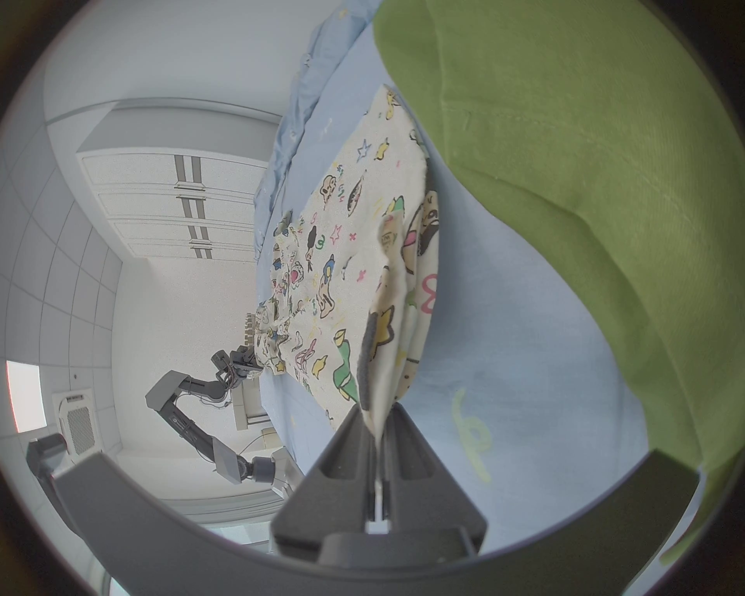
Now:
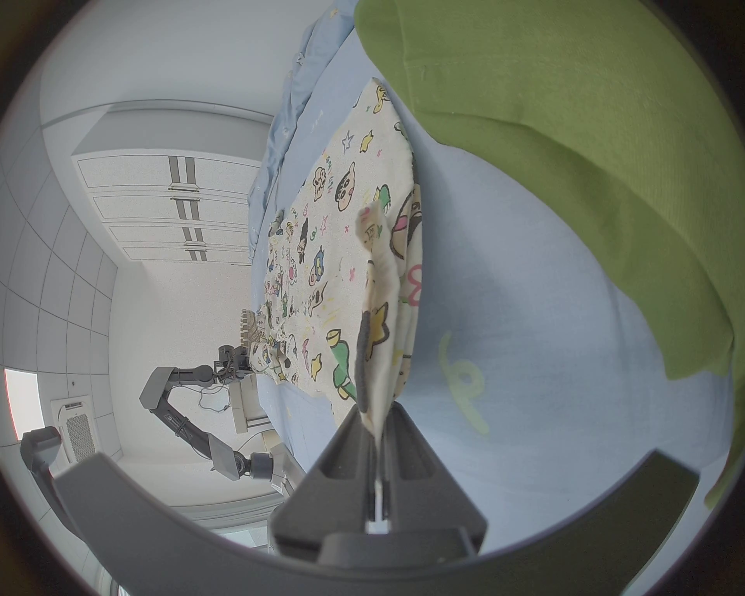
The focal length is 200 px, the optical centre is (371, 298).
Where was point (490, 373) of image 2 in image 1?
[498, 433]
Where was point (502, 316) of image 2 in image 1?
[517, 386]
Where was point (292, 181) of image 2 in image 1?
[300, 189]
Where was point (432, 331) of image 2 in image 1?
[446, 385]
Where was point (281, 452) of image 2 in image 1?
[284, 457]
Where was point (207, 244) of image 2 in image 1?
[213, 243]
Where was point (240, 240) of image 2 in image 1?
[245, 239]
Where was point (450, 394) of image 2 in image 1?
[459, 444]
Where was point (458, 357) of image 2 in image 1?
[470, 414]
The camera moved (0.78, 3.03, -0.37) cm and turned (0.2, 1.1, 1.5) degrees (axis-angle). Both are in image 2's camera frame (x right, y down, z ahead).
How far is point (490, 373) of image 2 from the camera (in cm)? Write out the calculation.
Same point in image 1: (498, 433)
Lens distortion: too large to triangulate
Depth by eye ≈ 8.1 cm
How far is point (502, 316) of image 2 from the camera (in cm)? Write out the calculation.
Same point in image 1: (517, 386)
Lens distortion: too large to triangulate
Depth by eye ≈ 7.8 cm
